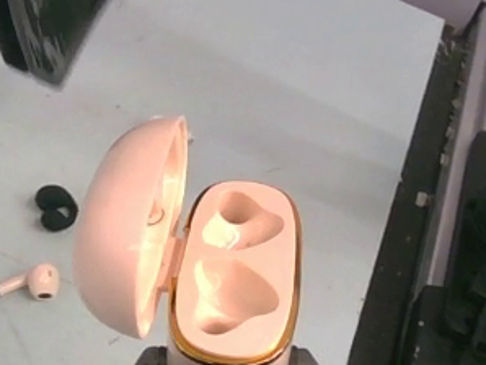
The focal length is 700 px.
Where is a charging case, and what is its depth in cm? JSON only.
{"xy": [224, 264], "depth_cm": 12.7}
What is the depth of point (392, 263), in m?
0.438
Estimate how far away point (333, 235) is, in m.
0.431
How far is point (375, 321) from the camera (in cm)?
40.5
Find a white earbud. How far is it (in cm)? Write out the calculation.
Location: (36, 281)
Endpoints: (5, 281), (59, 281)
Span in the image = 59 - 5 = 54 px
Real span ≈ 2.7 cm
Distance from the camera = focal length * real span / span in the image = 700 * 2.7 / 54 = 35.0 cm
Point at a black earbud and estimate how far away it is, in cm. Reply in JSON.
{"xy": [56, 202], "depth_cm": 38.0}
